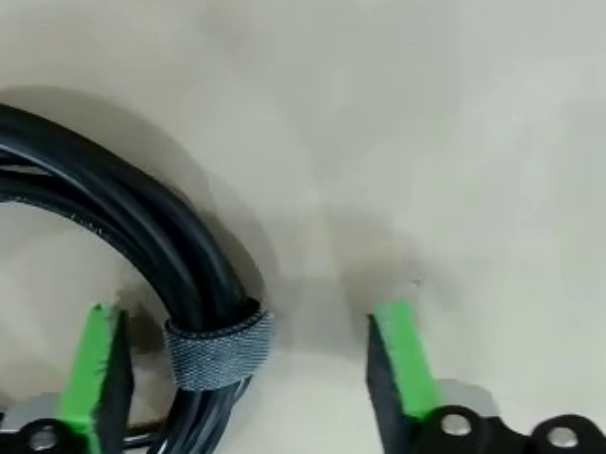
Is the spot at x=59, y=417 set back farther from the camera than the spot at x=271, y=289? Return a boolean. False
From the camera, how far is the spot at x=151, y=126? About 139 mm.
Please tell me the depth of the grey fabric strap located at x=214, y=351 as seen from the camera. About 139 mm.
